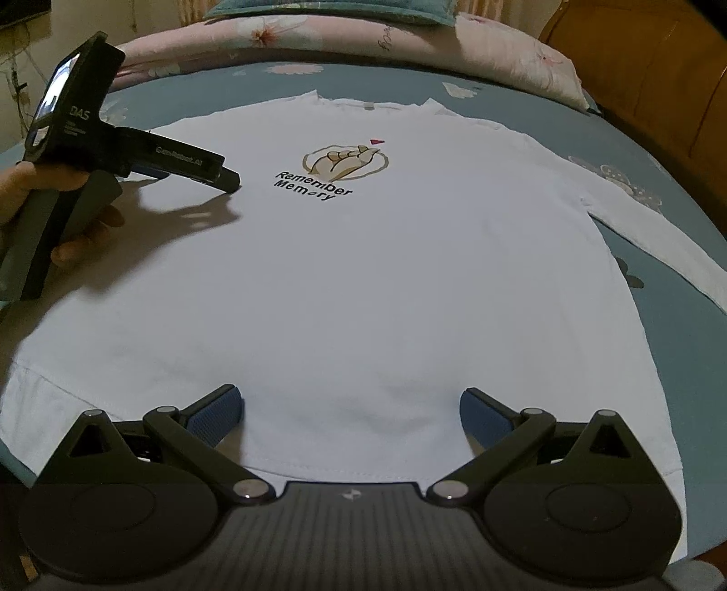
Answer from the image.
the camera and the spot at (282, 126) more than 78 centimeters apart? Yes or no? no
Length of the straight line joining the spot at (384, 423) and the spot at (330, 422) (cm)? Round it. around 2 centimeters
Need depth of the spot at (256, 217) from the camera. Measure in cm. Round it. around 23 centimeters
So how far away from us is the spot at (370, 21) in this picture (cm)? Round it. around 64 centimeters
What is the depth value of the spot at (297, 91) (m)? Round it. around 0.49 meters
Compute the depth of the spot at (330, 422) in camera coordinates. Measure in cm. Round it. around 14 centimeters
